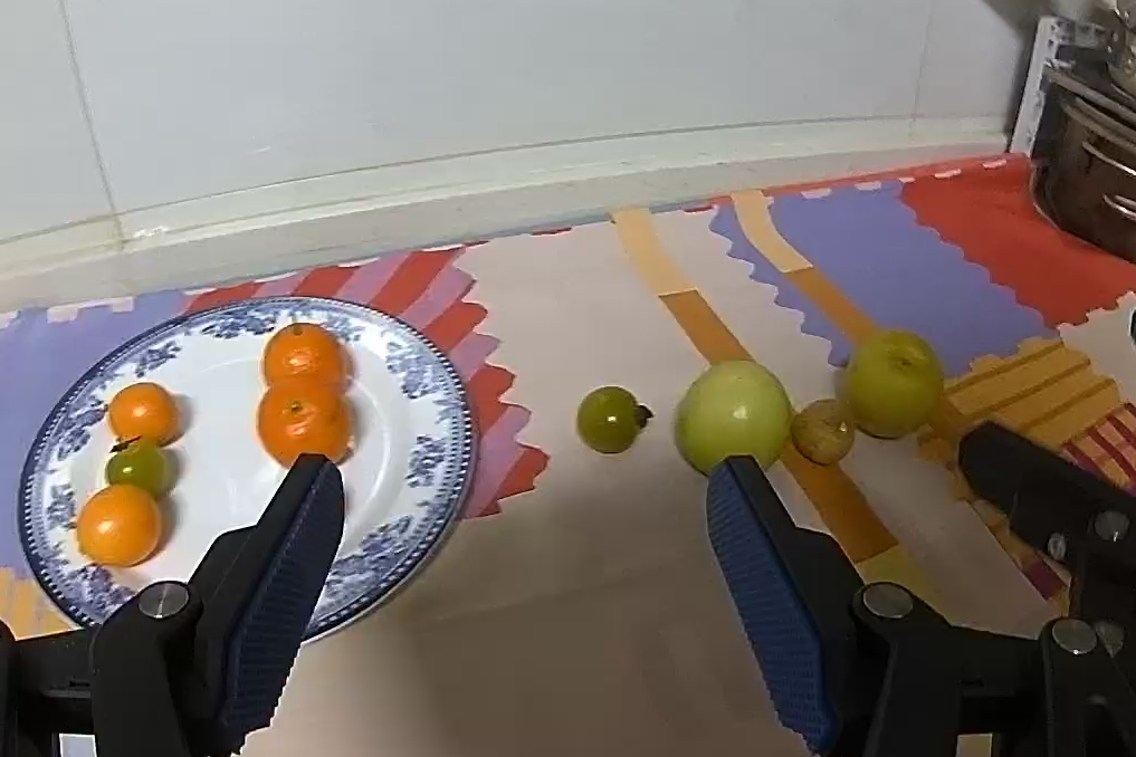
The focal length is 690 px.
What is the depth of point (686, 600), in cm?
22.5
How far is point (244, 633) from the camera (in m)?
0.07
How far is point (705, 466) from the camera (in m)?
0.27
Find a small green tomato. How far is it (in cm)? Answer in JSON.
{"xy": [609, 418], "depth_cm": 28.1}
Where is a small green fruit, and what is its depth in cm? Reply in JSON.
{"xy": [137, 466], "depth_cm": 25.0}
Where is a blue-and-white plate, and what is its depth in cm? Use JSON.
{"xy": [422, 427], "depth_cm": 29.3}
